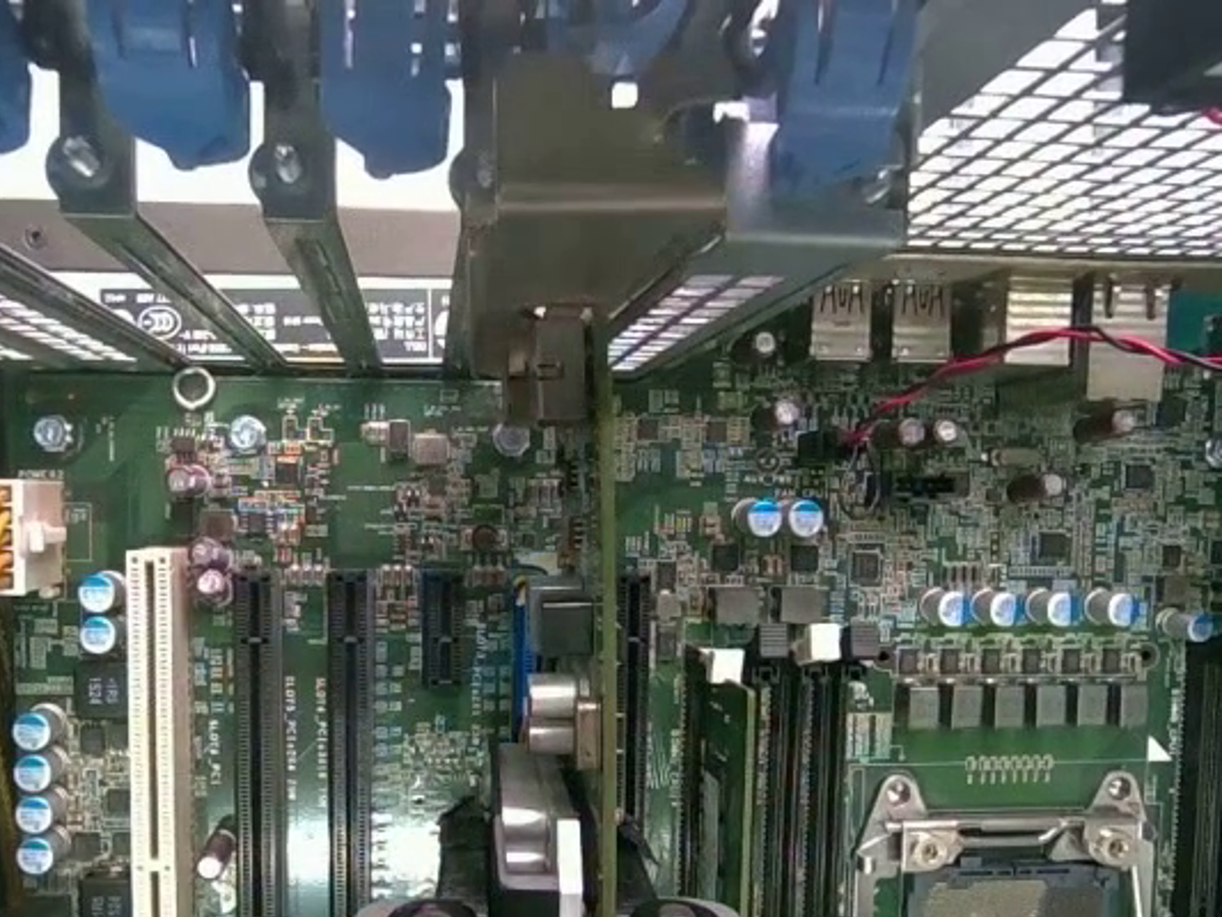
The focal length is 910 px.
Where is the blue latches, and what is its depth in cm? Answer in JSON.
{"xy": [374, 67], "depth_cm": 8.0}
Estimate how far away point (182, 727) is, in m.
0.195
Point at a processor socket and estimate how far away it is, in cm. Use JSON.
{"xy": [993, 886], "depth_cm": 21.4}
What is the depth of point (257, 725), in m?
0.200
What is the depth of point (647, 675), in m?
0.201
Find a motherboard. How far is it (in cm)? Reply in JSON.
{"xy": [445, 494], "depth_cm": 20.2}
